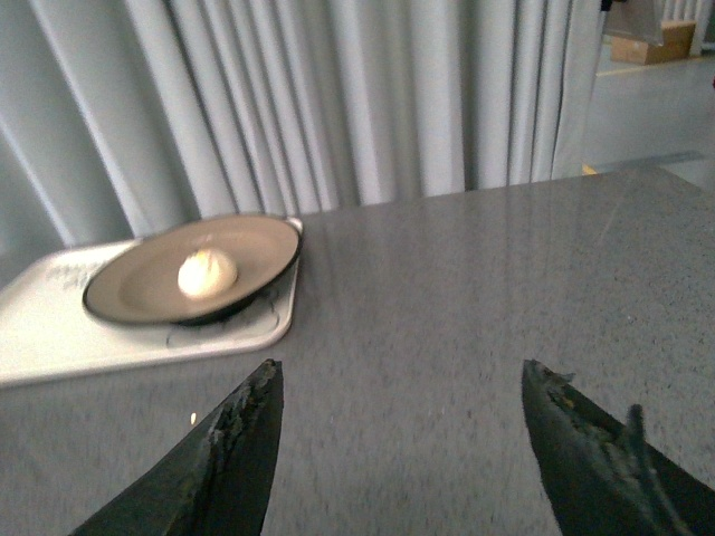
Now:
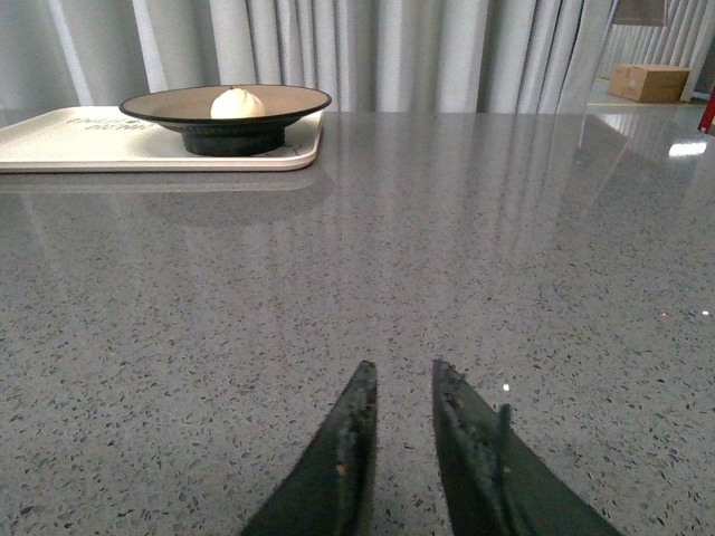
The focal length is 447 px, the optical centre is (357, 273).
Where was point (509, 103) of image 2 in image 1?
[500, 174]
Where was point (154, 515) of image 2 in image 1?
out of view
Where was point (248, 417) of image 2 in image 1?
out of view
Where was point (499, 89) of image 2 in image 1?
[487, 162]
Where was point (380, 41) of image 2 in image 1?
[352, 135]
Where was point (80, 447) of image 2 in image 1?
out of view
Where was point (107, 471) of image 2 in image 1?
out of view
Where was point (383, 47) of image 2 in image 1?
[356, 140]
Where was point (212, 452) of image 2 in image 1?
out of view
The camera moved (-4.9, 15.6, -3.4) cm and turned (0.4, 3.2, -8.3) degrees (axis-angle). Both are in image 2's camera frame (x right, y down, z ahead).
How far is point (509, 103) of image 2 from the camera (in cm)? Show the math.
Match in image 1: (500, 174)
Lens distortion: small
Without the rotation = (500, 174) rotated by (-0.4, -3.2, 8.3) degrees = (485, 198)
Disparity in y = 198 − 103 = 95 px
Pixels from centre = 198 − 273 = -75 px
Depth = (focal length × move down − pixels from centre × move ahead) / disparity = (447 × 15.6 − (-75) × (-3.4)) / 95 = (6973.2 − 255) / 95 = 6718.2 / 95 = 70.7 cm
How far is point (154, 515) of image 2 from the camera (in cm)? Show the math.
Match in image 1: out of view, so can't triangulate
Depth ≈ 14.0 cm
